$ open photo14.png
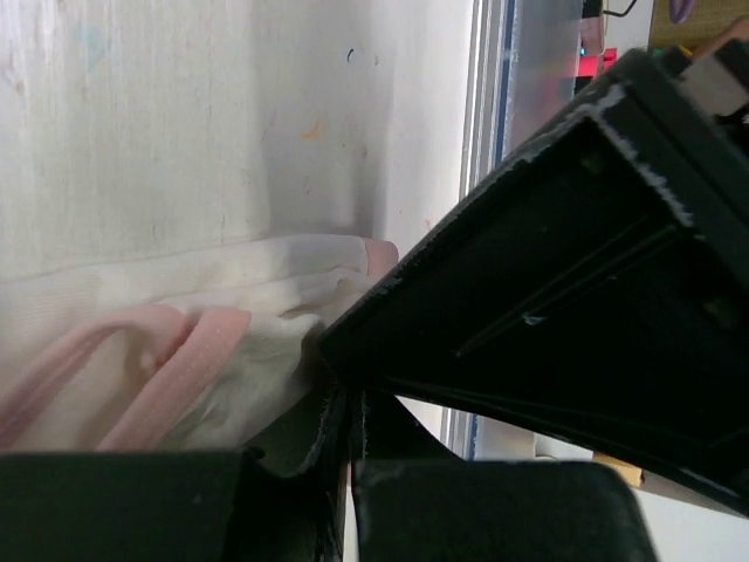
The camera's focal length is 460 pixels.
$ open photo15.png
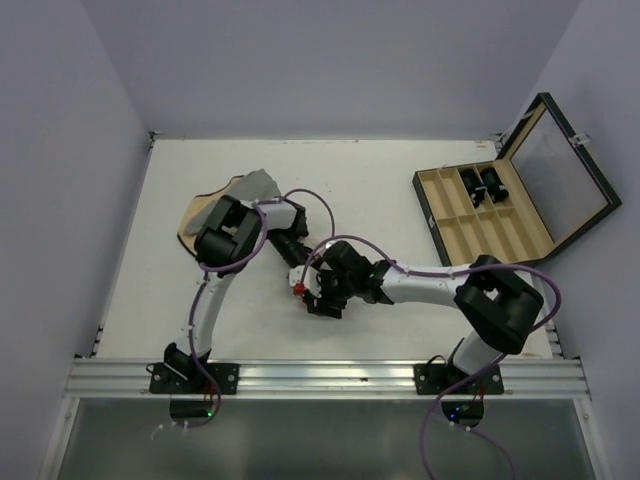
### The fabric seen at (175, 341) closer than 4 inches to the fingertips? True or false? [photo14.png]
true

